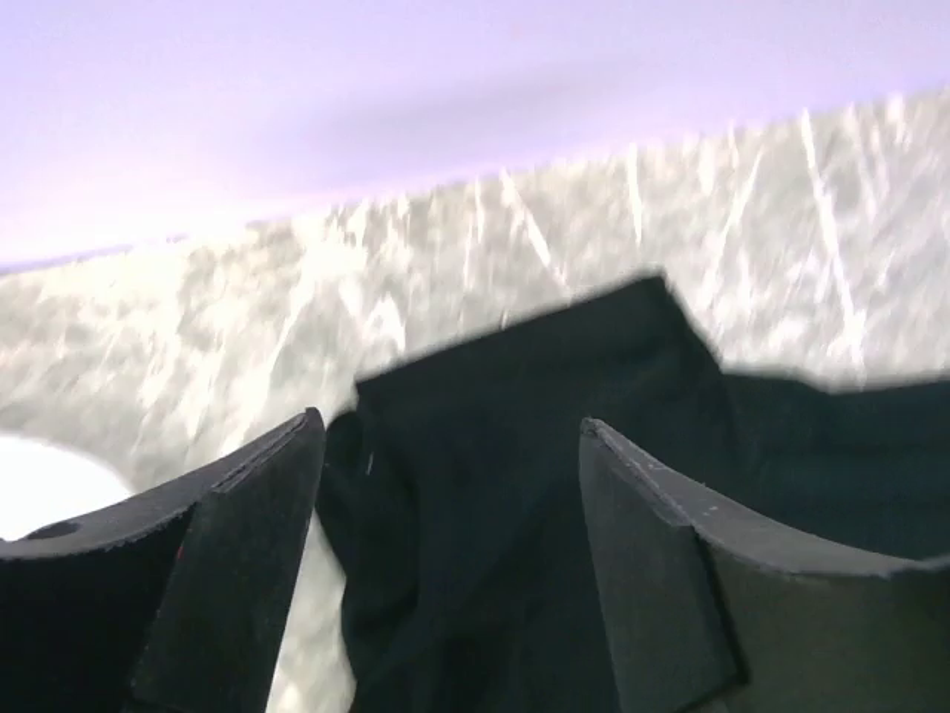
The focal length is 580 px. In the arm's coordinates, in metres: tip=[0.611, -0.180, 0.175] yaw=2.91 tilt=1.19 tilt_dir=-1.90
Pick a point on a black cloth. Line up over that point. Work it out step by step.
Black cloth: at (450, 511)
Going straight down, the gripper lands at: (391, 479)
Offset right in the picture: about 0.028 m
Offset up in the picture: about -0.016 m
Picture right, in the arm's axes = (cos(yaw), sin(yaw)) = (cos(2.91), sin(2.91)) = (-0.973, 0.230)
Picture up, in the arm's axes = (-sin(yaw), cos(yaw)) = (-0.230, -0.973)
Move = offset right * picture right + offset up * picture up = 0.028 * (-0.973, 0.230) + (-0.016) * (-0.230, -0.973) = (-0.024, 0.022) m
Goal = tip + move = (0.611, -0.180) + (-0.024, 0.022) = (0.587, -0.158) m
Length of the move = sqrt((-0.024)^2 + 0.022^2) = 0.033 m
Lined up before moving (within 0.02 m)? 0.033 >= 0.02, so no
